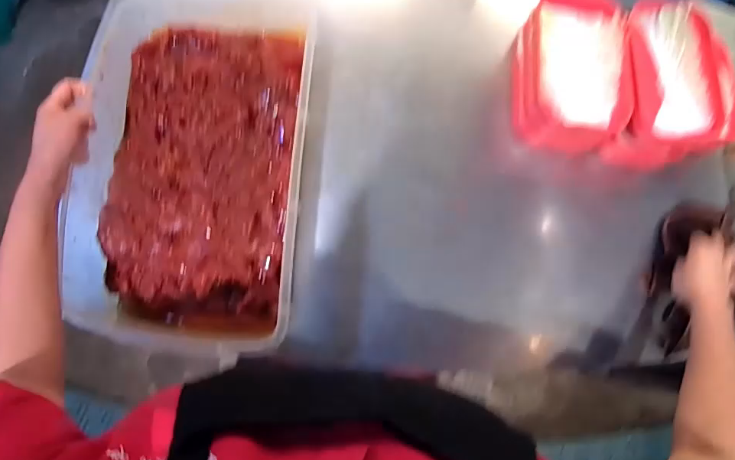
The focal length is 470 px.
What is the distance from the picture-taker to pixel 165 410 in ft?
0.84

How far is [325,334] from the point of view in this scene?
0.52 meters

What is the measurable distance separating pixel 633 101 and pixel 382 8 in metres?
0.36

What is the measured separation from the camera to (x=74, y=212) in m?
0.43

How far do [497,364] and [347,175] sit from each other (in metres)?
0.29

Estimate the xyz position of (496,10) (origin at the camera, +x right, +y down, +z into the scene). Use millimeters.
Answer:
(183, -322, 620)

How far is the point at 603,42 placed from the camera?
51.8cm

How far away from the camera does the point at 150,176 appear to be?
1.637 ft

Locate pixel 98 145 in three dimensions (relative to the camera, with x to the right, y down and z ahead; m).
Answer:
(-0.309, -0.081, 0.465)

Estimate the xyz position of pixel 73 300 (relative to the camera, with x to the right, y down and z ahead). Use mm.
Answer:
(-306, 82, 415)

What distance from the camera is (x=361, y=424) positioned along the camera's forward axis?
24.7cm

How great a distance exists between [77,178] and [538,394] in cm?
135.1

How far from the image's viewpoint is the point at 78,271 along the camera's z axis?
42.8cm

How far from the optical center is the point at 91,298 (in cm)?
45.1

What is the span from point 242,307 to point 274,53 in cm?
28.9

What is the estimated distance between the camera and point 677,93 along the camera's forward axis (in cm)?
48.5
